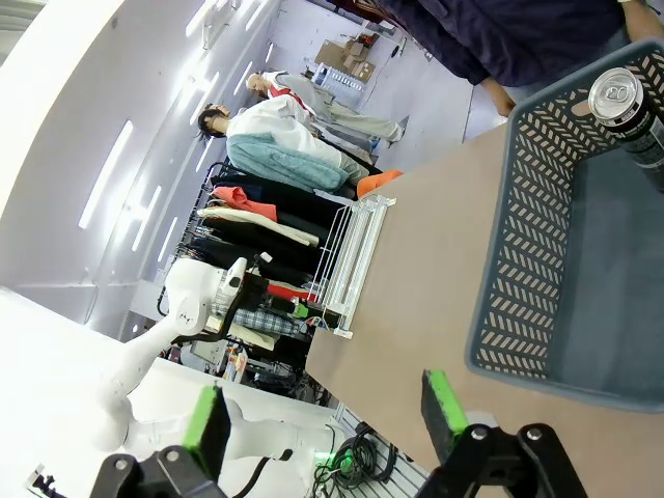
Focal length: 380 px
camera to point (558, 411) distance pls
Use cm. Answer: 37.6 cm
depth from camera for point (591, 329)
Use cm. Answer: 33.9 cm
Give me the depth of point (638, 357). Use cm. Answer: 26.6 cm
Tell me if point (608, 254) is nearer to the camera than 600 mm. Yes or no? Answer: yes
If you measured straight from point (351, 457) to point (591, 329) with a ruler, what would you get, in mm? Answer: 746 mm
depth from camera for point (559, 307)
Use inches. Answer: 15.4 in
